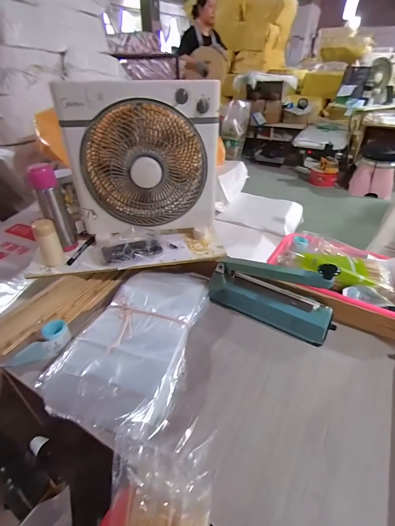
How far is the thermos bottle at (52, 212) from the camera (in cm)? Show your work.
Endpoints: (36, 163), (71, 250)
Actual size ≈ 25.6 cm
Apparent size = √((71 - 36)² + (250 - 163)²) = 94 px
Focal length ≈ 280 px
Depth = focal length × actual size / apparent size = 280 × 25.6 / 94 = 76.3 cm
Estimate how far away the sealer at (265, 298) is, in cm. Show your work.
Endpoints: (209, 298), (332, 310)
Actual size ≈ 30.1 cm
Apparent size = √((332 - 209)² + (310 - 298)²) = 124 px
Depth = focal length × actual size / apparent size = 280 × 30.1 / 124 = 68.0 cm
